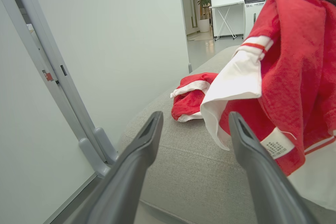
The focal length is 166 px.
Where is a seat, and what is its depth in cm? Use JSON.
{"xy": [184, 167], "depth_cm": 34.1}
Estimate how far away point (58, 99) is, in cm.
52.7
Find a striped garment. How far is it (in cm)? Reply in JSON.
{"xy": [305, 76], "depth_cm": 13.6}
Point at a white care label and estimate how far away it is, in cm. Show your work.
Location: (276, 145)
Endpoints: (268, 135), (286, 153)
Span in pixels = √((286 − 268)² + (153 − 135)²) = 25 px
Physical span ≈ 2.3 cm
Distance from the camera = focal length × physical span ÷ span in pixels = 166 × 2.3 ÷ 25 = 15.3 cm
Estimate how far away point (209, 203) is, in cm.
33.2
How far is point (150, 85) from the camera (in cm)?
94.7
